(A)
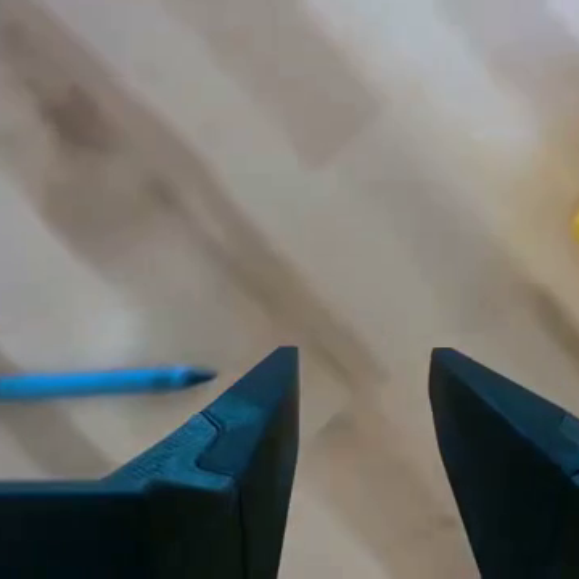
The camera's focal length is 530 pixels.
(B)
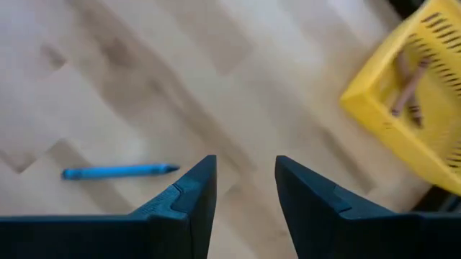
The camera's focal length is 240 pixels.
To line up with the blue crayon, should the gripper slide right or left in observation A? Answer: left
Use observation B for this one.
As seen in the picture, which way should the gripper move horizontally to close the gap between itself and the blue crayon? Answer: left
